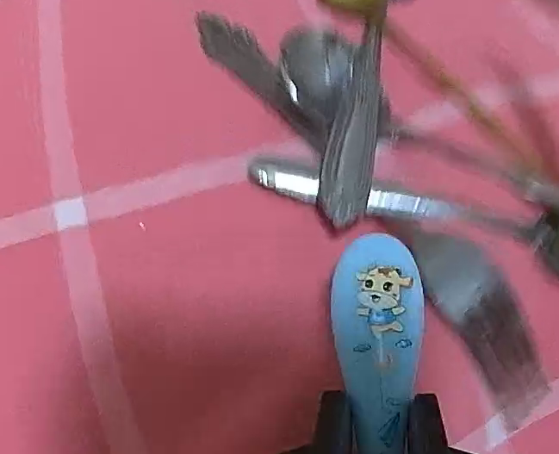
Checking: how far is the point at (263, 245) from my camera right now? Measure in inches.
That's 6.2 inches.

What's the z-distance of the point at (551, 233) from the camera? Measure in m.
Its depth is about 0.154 metres.

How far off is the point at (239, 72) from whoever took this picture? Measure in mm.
Roughly 178 millimetres.

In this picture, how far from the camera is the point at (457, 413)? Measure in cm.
It's 14.1 centimetres away.

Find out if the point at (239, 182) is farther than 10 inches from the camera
No

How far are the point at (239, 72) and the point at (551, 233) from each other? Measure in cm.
11.7 centimetres or so.

